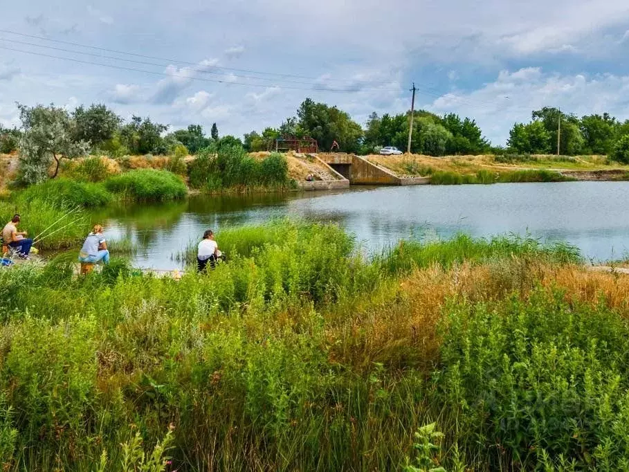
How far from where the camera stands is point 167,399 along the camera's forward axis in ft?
12.2

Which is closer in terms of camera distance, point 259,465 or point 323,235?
point 259,465

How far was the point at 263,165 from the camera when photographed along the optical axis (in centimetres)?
4572

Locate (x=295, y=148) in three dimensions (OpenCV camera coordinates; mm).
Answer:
(-2117, -9959, 65684)

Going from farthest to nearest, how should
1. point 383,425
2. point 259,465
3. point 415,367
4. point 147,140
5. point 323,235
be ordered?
1. point 147,140
2. point 323,235
3. point 415,367
4. point 383,425
5. point 259,465

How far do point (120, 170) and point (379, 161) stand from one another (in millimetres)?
28383

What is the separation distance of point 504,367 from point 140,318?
398 centimetres

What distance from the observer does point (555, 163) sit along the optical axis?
229 ft

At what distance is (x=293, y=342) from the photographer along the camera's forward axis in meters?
4.50

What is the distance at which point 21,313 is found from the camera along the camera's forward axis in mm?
5809

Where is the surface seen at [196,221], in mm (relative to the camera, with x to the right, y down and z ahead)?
(-5278, -664, 25867)

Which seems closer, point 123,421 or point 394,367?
point 123,421

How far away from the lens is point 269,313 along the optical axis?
6.20 m

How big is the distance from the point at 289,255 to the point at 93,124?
4237 cm

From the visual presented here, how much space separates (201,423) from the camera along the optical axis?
3409mm

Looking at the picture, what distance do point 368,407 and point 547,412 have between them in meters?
1.09

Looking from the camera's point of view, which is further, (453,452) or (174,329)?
(174,329)

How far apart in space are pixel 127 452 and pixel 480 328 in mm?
2691

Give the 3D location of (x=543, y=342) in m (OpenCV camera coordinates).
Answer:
(1.54, 0.72, 3.85)

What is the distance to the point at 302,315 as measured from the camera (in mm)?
5871

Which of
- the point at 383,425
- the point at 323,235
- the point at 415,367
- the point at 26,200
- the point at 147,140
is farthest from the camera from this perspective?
the point at 147,140

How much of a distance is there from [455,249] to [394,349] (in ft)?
27.0

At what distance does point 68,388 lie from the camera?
3.38 metres
